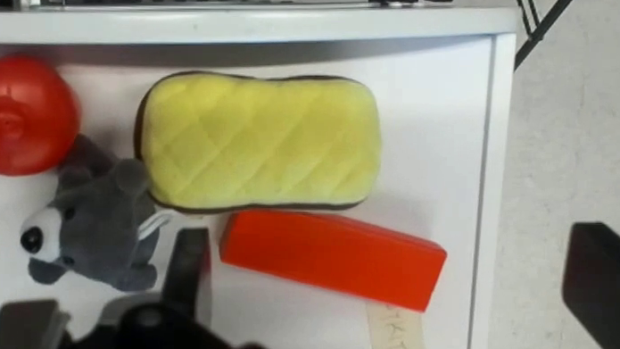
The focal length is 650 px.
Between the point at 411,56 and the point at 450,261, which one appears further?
the point at 450,261

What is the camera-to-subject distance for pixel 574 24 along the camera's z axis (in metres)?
1.202

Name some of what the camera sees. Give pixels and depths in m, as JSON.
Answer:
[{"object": "grey plush animal", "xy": [96, 230], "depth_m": 0.211}, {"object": "red block", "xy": [332, 257], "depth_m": 0.270}, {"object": "red pepper", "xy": [14, 113], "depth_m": 0.201}]

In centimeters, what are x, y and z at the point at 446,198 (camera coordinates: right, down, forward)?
(5.9, 1.1, 28.9)

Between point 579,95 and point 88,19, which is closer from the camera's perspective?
point 88,19

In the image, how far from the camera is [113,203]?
0.693 ft

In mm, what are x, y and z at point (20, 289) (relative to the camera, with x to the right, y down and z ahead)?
(-118, 47, 259)

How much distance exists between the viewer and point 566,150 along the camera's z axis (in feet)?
4.126

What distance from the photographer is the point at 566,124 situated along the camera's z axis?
1244 mm

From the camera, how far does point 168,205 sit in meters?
0.223

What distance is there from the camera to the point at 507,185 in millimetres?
1252

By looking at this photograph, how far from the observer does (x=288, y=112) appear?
0.223 meters

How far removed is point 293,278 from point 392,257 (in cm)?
4.2

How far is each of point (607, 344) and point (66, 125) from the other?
169 mm

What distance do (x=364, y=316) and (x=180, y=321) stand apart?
19.3 centimetres

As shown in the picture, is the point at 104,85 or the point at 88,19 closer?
the point at 88,19

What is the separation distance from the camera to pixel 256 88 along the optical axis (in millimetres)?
221

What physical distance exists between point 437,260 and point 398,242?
0.019 m
